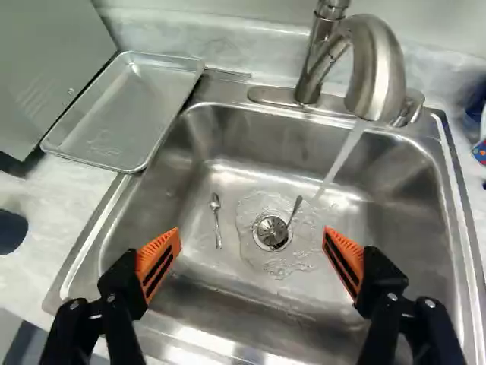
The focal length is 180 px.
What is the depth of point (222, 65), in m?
0.456
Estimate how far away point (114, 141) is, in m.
0.367
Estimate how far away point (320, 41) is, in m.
0.283
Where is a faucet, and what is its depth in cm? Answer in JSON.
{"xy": [375, 95], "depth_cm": 16.0}
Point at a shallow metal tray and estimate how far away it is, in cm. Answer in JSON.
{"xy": [114, 128], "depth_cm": 38.2}
